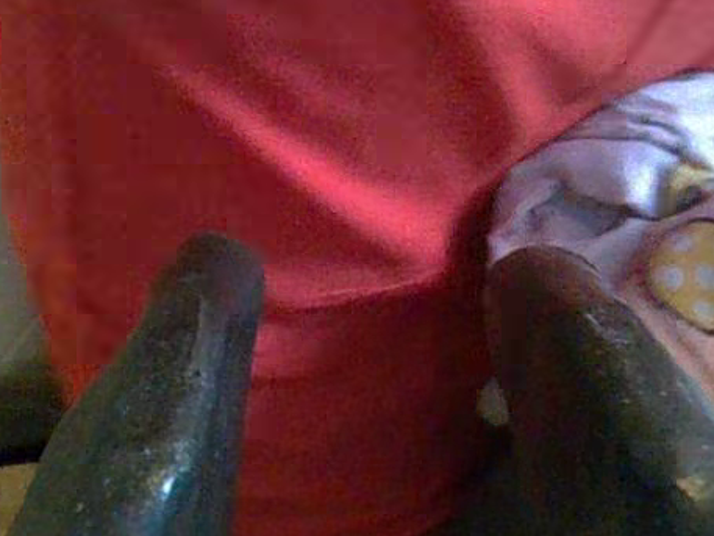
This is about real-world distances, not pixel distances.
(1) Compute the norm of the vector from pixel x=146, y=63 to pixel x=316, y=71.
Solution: 5.5 cm.
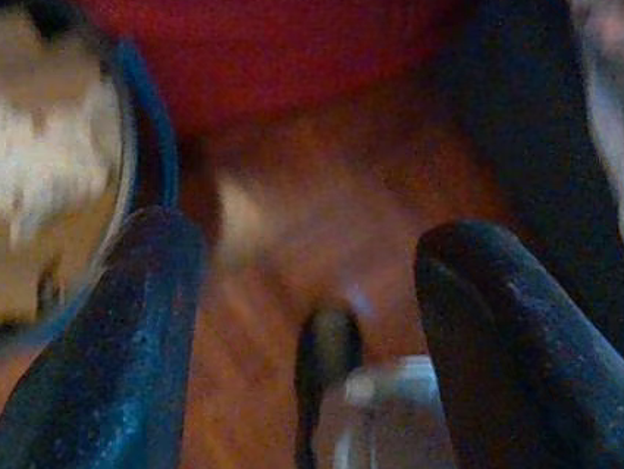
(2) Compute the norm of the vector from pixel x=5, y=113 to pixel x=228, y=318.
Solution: 30.6 cm.
